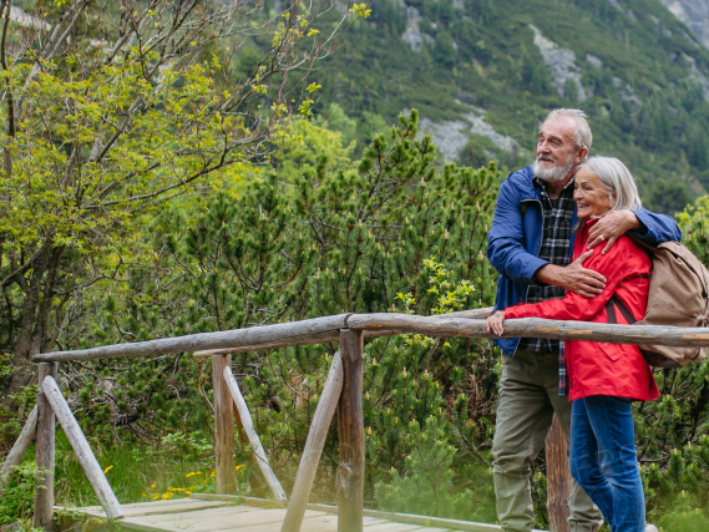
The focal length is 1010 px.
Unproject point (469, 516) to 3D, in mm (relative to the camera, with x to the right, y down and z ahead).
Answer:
(764, 1647, 6692)

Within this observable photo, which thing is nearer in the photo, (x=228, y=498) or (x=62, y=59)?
(x=228, y=498)

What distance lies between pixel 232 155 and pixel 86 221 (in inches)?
59.2

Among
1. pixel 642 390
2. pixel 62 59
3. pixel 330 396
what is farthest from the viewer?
pixel 62 59

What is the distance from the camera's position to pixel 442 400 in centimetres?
696

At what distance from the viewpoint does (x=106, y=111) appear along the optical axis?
31.6ft

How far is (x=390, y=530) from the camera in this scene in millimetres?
5499

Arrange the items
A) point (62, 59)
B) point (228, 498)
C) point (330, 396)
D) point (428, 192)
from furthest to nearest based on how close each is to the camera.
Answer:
point (62, 59) → point (428, 192) → point (228, 498) → point (330, 396)

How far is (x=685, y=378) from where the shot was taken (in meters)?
5.96

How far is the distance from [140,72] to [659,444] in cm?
599

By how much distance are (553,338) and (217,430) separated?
3779 millimetres

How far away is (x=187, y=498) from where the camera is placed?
706cm

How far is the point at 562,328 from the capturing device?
138 inches

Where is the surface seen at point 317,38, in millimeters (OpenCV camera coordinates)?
(-385, -2466, 11025)

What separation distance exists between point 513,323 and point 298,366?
412cm

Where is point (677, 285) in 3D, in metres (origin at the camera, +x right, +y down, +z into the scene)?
(1.15, 0.07, 3.49)

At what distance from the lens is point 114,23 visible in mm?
11544

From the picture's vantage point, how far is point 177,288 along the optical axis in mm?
9814

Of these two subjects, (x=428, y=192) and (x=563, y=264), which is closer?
(x=563, y=264)

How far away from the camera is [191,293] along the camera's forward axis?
915 centimetres

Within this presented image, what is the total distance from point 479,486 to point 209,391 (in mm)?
2433

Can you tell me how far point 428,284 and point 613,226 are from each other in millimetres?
4260

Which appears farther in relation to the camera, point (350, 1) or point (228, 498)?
point (350, 1)
